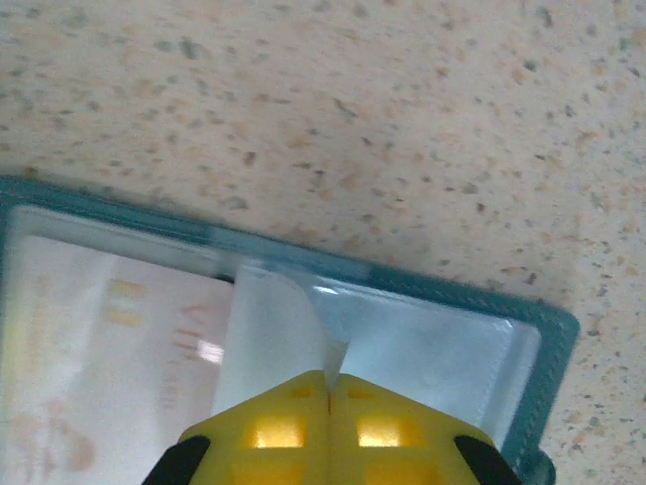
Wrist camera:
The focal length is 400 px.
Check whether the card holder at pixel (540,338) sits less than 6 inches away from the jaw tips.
yes
